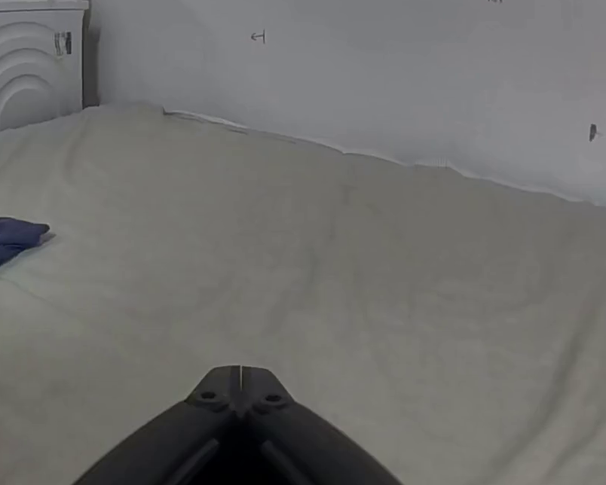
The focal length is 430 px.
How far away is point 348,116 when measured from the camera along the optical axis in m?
1.16

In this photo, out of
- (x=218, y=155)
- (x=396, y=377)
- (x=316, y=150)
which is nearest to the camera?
(x=396, y=377)

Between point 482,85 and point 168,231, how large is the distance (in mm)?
897

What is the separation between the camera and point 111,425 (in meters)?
0.29

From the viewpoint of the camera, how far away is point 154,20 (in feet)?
3.95

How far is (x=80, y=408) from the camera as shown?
0.982ft

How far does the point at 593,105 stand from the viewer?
37.45 inches

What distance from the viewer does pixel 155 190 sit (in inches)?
26.60

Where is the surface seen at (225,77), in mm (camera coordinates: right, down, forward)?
(-230, -500, 1219)

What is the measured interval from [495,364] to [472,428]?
0.10 metres

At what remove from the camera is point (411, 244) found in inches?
24.83

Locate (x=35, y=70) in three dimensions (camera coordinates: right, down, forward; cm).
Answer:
(-78.4, -49.4, 101.5)

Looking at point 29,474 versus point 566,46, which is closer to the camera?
point 29,474

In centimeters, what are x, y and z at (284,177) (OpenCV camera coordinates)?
(-3.5, -12.4, 81.2)

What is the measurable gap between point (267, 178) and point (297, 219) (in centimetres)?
16.8

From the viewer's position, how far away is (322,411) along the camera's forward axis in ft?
1.13

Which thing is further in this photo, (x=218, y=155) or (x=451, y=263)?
(x=218, y=155)

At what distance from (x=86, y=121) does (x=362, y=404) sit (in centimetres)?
96.1

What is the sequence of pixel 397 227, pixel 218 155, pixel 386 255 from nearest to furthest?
pixel 386 255
pixel 397 227
pixel 218 155

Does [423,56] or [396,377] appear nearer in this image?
[396,377]

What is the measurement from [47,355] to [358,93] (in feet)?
3.35

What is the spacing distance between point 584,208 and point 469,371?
0.75 metres

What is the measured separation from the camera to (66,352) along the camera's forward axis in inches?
13.60
